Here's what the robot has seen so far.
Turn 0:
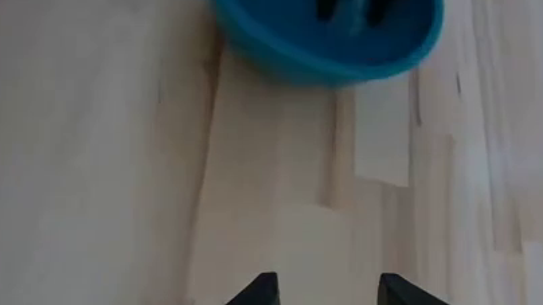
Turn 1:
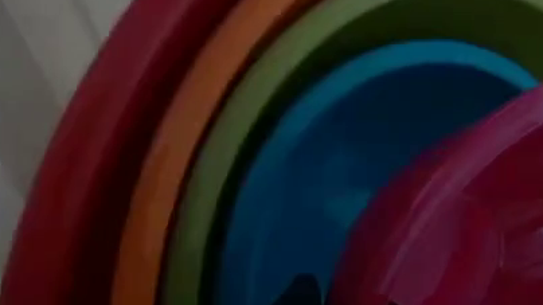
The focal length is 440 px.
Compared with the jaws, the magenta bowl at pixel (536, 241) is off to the right.
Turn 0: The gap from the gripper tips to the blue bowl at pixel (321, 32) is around 22 centimeters.
